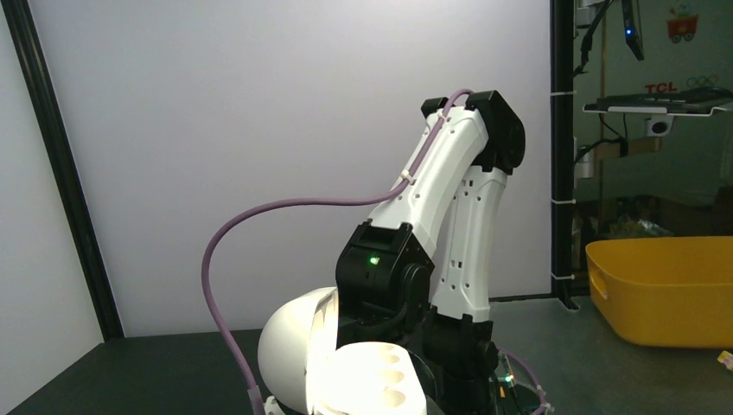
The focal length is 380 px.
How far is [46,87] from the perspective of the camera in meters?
0.743

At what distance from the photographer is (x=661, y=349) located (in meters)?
0.588

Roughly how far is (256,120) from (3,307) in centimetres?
55.4

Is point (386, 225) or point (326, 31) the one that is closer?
point (386, 225)

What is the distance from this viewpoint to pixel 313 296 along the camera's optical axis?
306 mm

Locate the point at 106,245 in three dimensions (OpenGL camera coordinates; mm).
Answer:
(-590, -78, -835)

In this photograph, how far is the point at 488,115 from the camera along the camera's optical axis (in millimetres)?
418

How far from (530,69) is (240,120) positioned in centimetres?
57.3

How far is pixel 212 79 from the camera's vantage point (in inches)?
29.27

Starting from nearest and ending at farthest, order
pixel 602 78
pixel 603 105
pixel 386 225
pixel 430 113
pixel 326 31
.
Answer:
pixel 386 225 < pixel 430 113 < pixel 603 105 < pixel 326 31 < pixel 602 78

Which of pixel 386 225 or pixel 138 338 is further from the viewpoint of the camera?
pixel 138 338

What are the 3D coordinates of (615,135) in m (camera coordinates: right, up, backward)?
(0.482, 0.147, -0.730)

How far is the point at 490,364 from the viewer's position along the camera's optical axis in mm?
460

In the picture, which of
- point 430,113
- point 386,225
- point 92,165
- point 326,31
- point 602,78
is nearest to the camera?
point 386,225

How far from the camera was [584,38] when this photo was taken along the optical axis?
661mm

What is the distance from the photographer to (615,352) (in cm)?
59.5

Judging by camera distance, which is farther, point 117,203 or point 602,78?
point 602,78

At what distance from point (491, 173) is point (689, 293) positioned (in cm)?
36.9

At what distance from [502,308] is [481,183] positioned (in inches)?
16.11

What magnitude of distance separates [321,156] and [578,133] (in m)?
0.501

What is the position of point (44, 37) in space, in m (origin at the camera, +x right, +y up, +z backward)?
(-0.644, 0.342, -0.737)

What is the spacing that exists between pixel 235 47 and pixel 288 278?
48.6 centimetres

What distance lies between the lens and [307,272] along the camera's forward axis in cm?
82.3
